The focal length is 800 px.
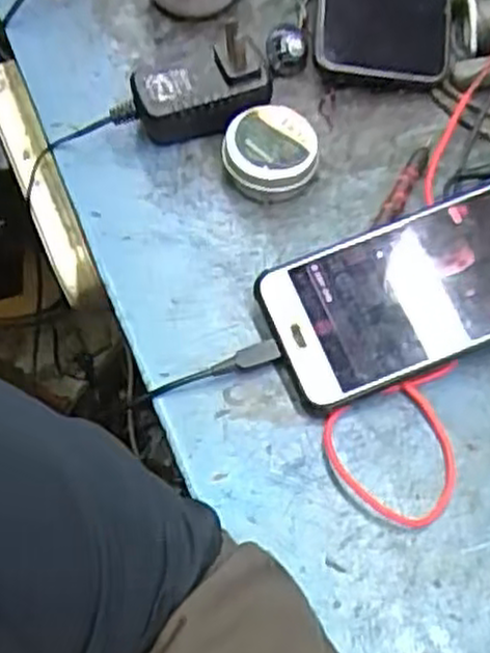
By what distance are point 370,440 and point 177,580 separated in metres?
0.143

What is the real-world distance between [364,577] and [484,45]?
310mm

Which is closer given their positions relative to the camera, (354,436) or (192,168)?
(354,436)

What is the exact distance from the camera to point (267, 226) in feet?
1.423

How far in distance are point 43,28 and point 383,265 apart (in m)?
0.261

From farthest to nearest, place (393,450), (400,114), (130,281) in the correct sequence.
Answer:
1. (400,114)
2. (130,281)
3. (393,450)

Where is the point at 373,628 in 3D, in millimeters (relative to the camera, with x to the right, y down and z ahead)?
(55, 129, 329)

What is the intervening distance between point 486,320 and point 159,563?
0.207 metres

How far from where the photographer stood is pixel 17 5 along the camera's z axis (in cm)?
48.3

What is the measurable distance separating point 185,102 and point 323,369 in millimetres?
169

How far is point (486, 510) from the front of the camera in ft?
1.162

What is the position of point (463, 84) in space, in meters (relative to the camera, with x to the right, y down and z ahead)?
(0.126, -0.137, 0.471)

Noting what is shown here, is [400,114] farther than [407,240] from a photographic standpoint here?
Yes

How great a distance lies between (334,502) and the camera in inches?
14.06

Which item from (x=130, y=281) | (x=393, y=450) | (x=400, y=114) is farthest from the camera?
(x=400, y=114)

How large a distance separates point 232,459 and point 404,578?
0.094 m

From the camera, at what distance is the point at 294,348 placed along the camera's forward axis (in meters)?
0.385

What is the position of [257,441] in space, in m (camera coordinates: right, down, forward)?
(0.006, 0.055, 0.372)

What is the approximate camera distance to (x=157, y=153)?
453 millimetres

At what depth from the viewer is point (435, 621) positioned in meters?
0.330

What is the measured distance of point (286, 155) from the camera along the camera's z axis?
0.432 meters

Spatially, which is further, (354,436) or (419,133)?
(419,133)

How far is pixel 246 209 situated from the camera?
437mm
